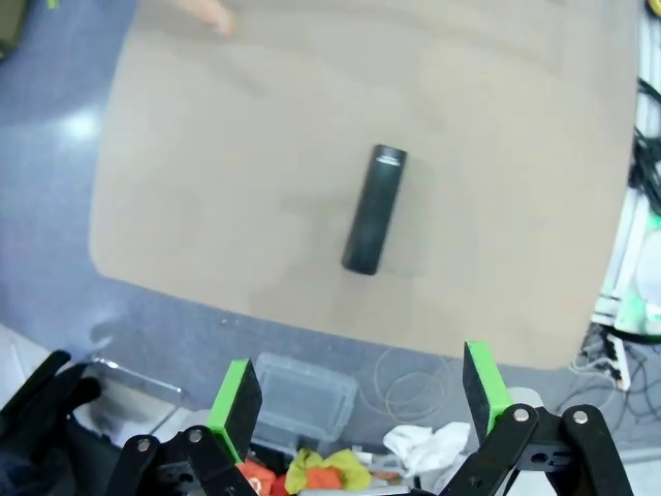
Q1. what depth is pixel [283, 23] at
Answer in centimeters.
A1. That's 32.8cm.

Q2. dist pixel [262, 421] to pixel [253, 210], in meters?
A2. roughly 1.266m

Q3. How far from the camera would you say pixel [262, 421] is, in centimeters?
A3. Around 139.1cm.

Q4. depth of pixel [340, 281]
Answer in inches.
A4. Pixel [340, 281] sits about 14.7in away.

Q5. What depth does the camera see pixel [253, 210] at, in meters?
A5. Approximately 0.366m.

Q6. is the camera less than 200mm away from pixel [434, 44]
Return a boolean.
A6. false

